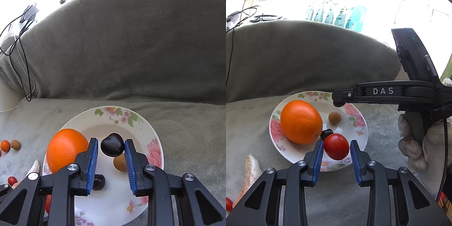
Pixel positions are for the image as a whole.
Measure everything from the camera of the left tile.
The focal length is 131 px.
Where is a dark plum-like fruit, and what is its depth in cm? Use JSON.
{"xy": [112, 148], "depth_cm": 11.4}
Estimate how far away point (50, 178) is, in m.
0.07
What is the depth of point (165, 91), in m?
0.21
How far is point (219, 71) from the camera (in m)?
0.14
